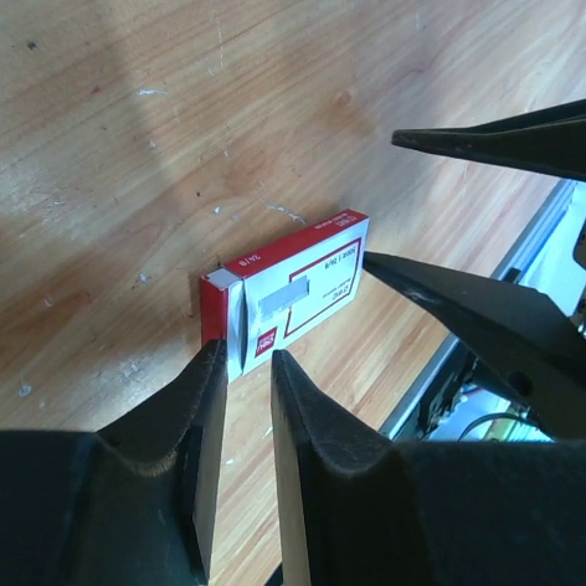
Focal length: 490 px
<question>Q: lateral offset of the small flat white-and-red cardboard box at 297,288 from the end effector's fingertips. Give it in cm.</question>
<answer>1.7 right</answer>
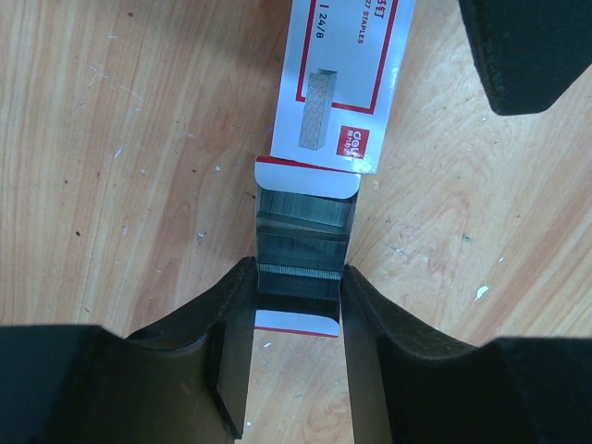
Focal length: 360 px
<question>Q: lateral offset of the cardboard tray at 296,321 from the end effector's fingertips. Give it in cm.</question>
<answer>0.1 left</answer>
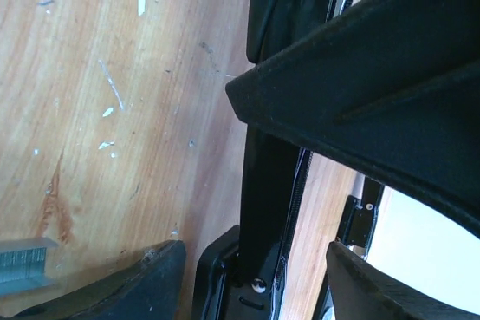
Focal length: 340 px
<question>Q: lateral offset of the staples at 24,263 from the end effector's fingertips. Give it in cm.</question>
<answer>6.6 left</answer>
